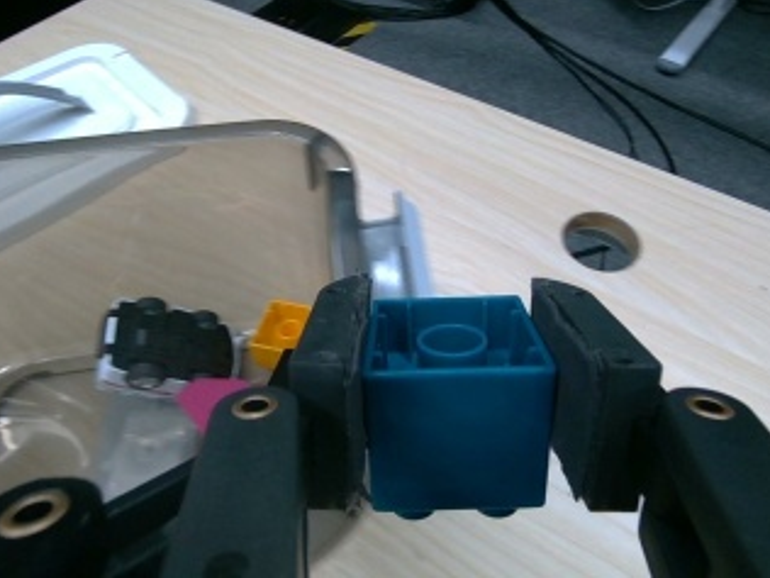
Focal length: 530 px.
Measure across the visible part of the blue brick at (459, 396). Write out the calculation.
Real size ~ 3.8 cm
Edges: (456, 299), (463, 509)
Apparent size = sqrt((463 - 456)**2 + (509 - 299)**2) = 210 px
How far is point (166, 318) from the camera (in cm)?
26.2
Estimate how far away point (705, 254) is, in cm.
33.3
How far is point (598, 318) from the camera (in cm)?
8.6
